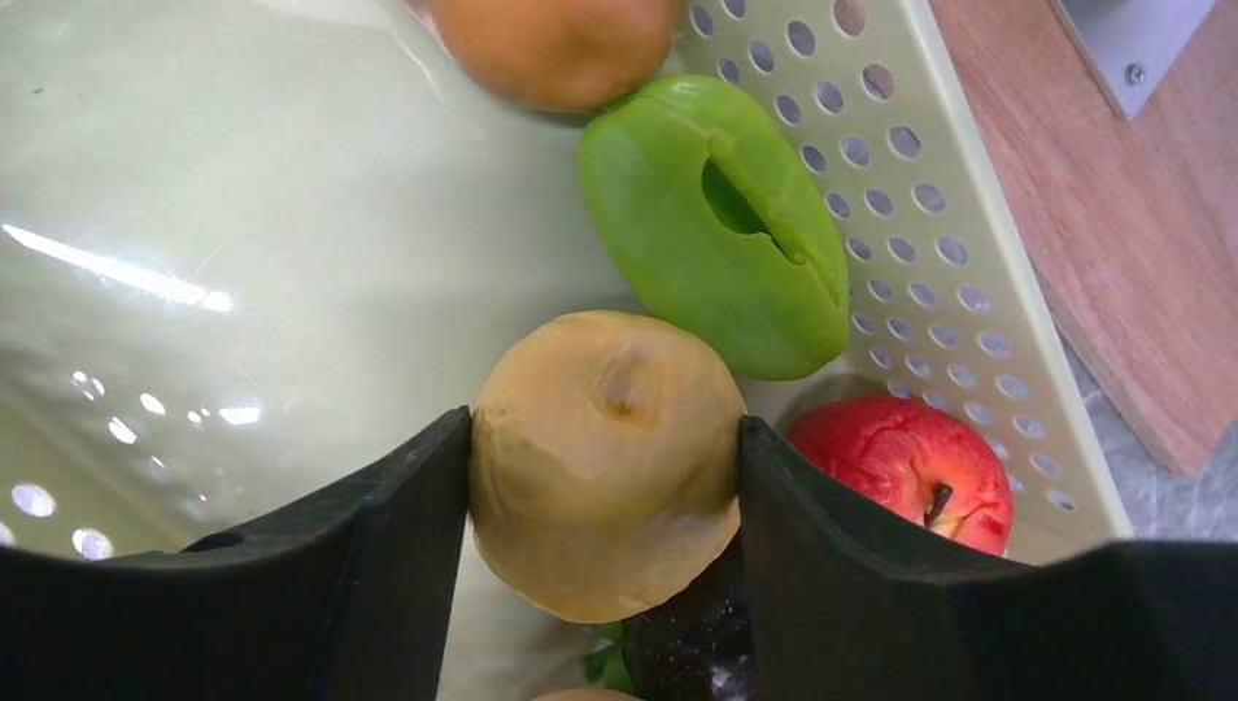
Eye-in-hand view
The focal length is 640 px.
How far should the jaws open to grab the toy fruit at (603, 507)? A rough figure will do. roughly 56 millimeters
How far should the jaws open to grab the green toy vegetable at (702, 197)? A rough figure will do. roughly 54 millimeters
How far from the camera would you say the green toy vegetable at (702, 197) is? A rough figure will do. Maybe 153 millimeters.
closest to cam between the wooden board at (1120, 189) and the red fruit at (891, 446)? Pretty sure it's the red fruit.
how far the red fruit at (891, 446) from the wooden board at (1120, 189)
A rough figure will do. approx 173 millimeters
